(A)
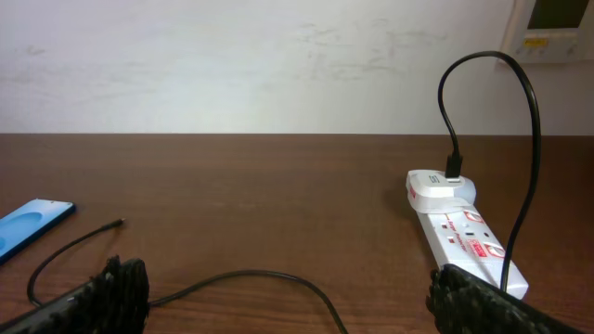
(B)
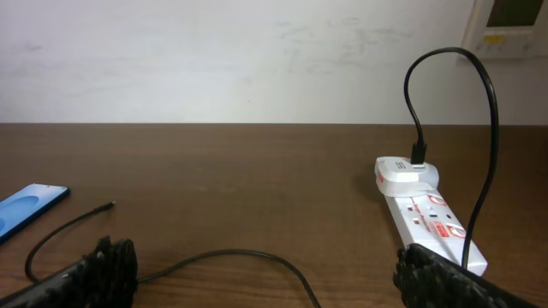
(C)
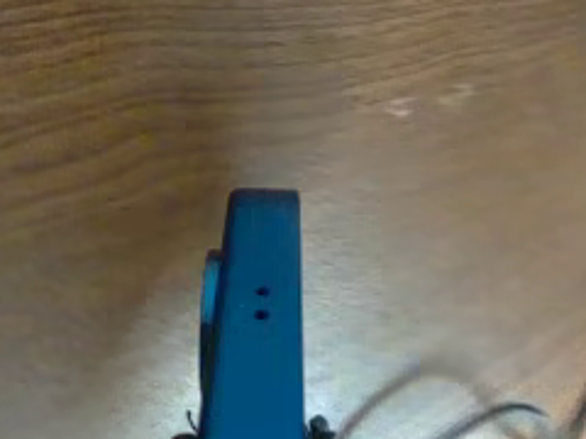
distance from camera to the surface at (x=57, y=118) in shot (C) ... 19.9cm
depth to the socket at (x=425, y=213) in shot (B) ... 32.2cm
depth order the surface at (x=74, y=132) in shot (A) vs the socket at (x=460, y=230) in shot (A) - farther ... The surface at (x=74, y=132) in shot (A)
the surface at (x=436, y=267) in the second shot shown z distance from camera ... 7.7cm
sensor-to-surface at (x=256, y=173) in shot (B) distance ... 45.4cm
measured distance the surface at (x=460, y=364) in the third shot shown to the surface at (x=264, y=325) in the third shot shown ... 28.4cm
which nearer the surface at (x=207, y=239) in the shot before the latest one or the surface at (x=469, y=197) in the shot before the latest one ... The surface at (x=207, y=239) in the shot before the latest one
